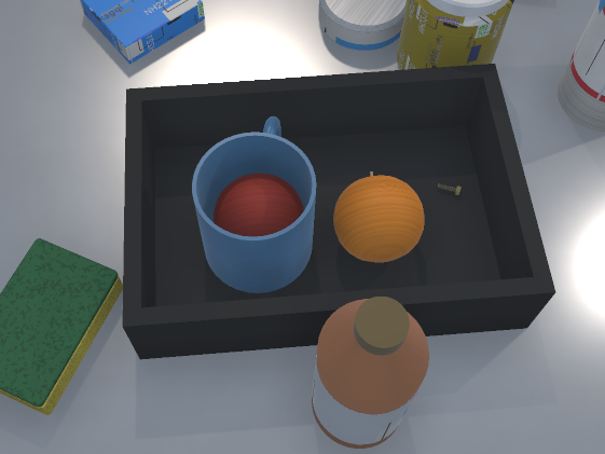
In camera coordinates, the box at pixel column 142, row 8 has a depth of 73.3 cm.
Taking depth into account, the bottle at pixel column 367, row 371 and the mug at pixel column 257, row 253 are 14.0 cm apart.
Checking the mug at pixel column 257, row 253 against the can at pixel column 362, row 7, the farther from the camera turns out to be the can.
